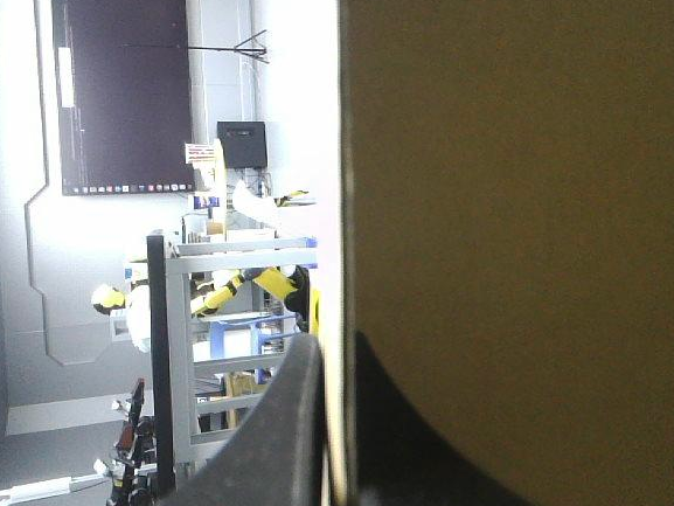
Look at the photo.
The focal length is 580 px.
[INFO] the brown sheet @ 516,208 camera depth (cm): 9.8
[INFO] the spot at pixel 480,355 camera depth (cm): 10.2
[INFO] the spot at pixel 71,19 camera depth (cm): 466.1
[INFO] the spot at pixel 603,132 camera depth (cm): 9.6
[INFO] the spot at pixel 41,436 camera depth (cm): 495.4
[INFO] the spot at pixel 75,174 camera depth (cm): 477.5
